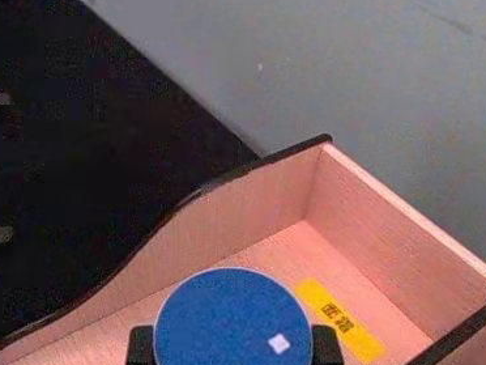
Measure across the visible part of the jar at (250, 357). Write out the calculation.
Real size: about 4.5 cm
Opposite edges: (157, 364), (311, 353)
Size in the image = sqrt((311 - 157)^2 + (364 - 353)^2) = 154 px
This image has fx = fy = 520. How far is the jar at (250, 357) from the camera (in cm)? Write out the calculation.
Depth = focal length * real size / size in the image = 520 * 4.5 / 154 = 15.2 cm
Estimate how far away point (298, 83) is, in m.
0.401
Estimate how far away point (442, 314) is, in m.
0.227
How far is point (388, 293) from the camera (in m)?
0.254
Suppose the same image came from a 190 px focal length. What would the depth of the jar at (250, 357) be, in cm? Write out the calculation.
Depth = focal length * real size / size in the image = 190 * 4.5 / 154 = 5.6 cm
